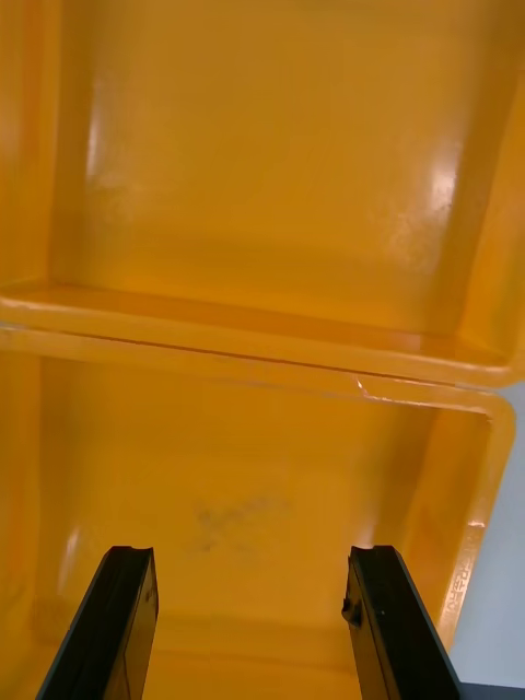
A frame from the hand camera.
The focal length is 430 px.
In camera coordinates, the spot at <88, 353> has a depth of 25.2cm.
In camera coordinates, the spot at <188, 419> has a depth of 33.1cm.
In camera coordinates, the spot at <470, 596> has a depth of 37.3cm.
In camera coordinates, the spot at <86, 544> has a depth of 35.1cm.
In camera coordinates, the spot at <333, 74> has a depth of 28.2cm.
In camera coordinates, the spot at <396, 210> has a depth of 30.2cm.
